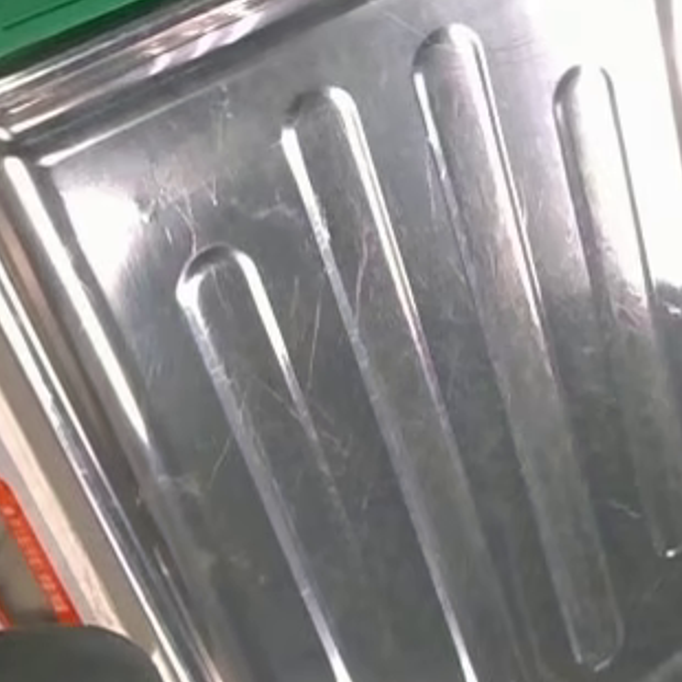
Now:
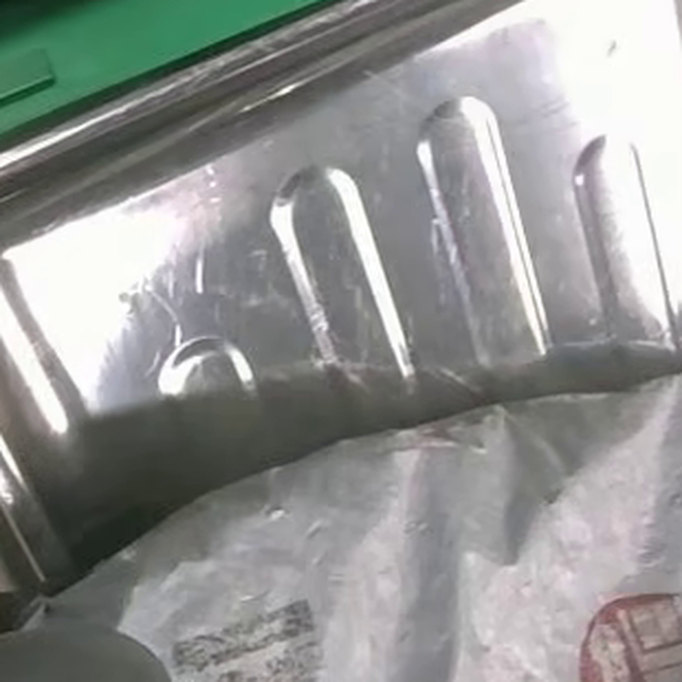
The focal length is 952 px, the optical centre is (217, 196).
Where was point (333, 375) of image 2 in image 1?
[334, 282]
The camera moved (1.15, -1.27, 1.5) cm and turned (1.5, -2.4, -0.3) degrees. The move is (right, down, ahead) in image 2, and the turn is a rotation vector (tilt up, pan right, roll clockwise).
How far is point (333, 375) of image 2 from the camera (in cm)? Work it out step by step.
In image 1: (334, 282)
Lens distortion: small
Corrected for the turn = (334, 282) rotated by (-1.5, 2.4, 0.3) degrees = (375, 309)
Shift in y = 309 - 375 = -66 px
Pixels from centre = 309 - 196 = 113 px
Depth = (focal length × move down - pixels from centre × move ahead) / shift = (952 × (-1.27) - 113 × 1.5) / (-66) = (-1209.04 - 169.5) / (-66) = -1378.54 / (-66) = 20.9 cm
